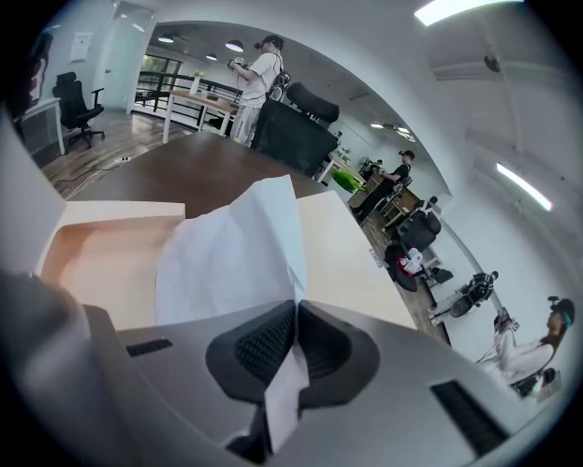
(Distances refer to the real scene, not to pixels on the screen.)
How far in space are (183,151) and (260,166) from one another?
0.900 feet

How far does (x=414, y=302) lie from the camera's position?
1936mm

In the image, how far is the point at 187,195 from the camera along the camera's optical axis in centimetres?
26.6

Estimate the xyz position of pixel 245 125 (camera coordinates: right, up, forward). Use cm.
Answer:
(-48.7, 111.6, 122.5)

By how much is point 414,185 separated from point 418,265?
399.2cm

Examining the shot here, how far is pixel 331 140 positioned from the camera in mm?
798

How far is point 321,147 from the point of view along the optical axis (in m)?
0.809

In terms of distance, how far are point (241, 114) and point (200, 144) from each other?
1.164 meters

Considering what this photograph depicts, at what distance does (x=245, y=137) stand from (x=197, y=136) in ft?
3.711

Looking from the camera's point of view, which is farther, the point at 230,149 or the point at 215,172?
the point at 230,149

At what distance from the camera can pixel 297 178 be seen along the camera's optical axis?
2.001 ft

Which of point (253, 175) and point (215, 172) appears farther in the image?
point (253, 175)

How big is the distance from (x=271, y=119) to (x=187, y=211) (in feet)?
2.544

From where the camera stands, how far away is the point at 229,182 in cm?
36.1

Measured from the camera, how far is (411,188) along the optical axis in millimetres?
3718

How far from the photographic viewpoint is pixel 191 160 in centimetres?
33.8

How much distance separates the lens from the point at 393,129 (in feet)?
11.981

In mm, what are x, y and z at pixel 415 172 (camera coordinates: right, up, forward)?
(4216, 2074, 3589)

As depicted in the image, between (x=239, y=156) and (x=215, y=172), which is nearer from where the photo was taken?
(x=215, y=172)

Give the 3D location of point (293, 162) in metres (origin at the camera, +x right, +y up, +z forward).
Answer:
(0.010, 0.458, 0.850)

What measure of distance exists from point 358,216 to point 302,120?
2491 millimetres
